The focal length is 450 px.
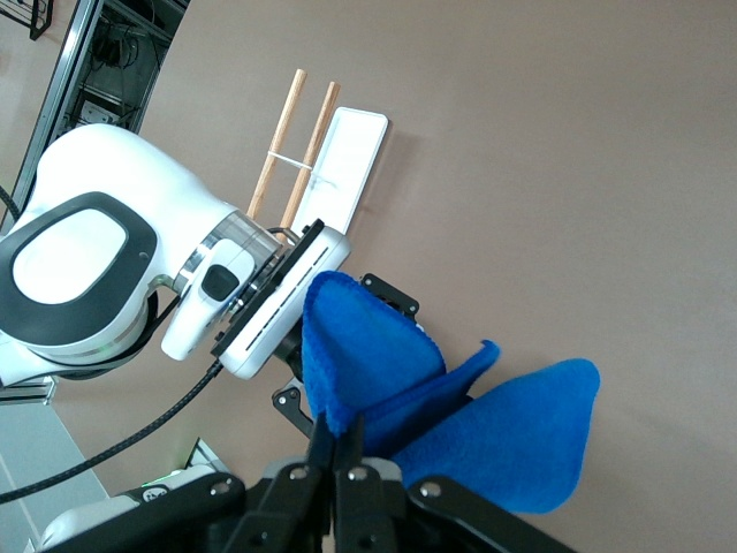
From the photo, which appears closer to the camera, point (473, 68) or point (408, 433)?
point (408, 433)

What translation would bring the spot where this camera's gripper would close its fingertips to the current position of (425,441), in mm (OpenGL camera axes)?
(33, -8, -20)

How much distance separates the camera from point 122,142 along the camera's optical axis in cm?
33.0

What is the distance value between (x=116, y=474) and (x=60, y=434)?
0.815ft

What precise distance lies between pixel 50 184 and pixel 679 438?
0.596 m

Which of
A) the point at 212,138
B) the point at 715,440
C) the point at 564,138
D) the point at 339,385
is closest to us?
the point at 339,385

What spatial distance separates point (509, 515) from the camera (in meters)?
0.100

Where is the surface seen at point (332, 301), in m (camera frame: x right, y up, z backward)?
(-0.017, -0.010, -0.195)

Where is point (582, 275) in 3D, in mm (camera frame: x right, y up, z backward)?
(243, 3, -512)

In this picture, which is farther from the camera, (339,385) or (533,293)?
(533,293)

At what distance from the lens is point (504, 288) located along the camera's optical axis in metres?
0.559

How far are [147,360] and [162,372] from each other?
6.3 centimetres

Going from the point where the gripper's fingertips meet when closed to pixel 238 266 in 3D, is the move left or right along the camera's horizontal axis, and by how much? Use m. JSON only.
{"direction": "left", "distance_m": 0.085}

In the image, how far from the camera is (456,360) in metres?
0.578

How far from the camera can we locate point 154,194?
0.321m

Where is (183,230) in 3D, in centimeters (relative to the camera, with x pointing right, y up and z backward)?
(-13.5, 3.4, -32.0)

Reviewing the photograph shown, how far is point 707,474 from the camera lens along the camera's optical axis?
426 mm

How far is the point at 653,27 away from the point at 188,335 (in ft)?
1.959

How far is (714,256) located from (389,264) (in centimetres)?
38.2

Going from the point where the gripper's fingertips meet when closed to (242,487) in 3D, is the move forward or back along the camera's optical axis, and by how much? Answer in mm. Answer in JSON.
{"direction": "back", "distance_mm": 51}

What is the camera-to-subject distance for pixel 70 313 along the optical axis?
280 mm

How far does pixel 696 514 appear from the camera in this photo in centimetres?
42.7

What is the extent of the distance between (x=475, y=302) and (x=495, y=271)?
1.88 inches

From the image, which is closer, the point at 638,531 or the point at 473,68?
the point at 638,531

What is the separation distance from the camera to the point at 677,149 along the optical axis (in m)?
0.479

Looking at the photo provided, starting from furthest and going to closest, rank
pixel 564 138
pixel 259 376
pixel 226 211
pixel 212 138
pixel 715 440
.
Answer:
pixel 212 138
pixel 259 376
pixel 564 138
pixel 715 440
pixel 226 211

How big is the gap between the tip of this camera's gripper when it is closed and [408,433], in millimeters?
30
